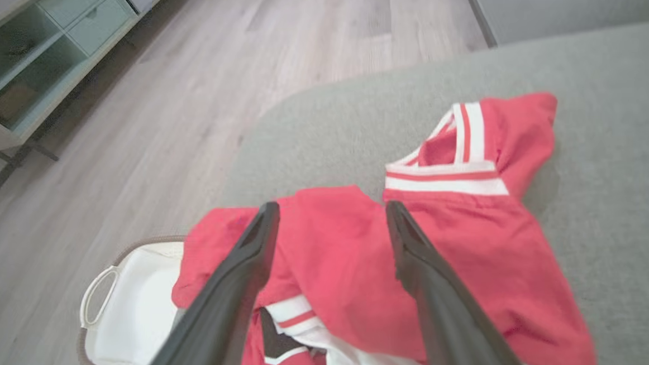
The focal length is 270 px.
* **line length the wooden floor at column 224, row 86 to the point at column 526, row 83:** 1080 millimeters
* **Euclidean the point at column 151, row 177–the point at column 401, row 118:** 938 millimeters
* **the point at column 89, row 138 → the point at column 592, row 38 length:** 1615 millimeters
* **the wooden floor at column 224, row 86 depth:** 1091 millimeters
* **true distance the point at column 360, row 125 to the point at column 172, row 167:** 847 millimeters
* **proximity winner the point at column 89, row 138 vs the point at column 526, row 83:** the point at column 526, row 83
